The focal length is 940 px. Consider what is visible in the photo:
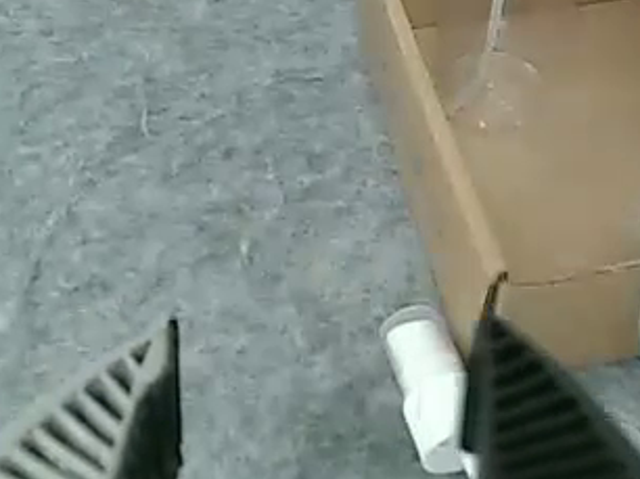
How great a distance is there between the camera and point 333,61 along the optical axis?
0.33 metres

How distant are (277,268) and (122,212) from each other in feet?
0.18

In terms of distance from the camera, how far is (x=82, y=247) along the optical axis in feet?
0.93

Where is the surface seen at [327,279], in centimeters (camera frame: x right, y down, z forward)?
(0.2, 1.1, 27.2)

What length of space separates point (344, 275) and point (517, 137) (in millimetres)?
89

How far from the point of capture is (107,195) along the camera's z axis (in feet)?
0.97

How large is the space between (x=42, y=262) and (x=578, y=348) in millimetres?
155

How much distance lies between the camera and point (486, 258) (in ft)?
0.74

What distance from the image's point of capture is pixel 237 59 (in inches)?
13.01

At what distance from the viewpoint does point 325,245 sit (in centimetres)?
27.9

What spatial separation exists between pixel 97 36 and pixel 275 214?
0.11 meters

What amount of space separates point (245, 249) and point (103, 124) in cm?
7.4

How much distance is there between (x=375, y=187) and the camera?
29.1cm

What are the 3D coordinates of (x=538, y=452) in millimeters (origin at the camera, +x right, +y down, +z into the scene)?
(23, 22, 102)

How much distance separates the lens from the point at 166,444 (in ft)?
0.39

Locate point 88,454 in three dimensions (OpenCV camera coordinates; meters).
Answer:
(-0.024, 0.023, 0.100)

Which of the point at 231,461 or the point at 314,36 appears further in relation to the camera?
the point at 314,36

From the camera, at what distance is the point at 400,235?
11.04 inches

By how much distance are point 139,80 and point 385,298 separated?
12.4 cm
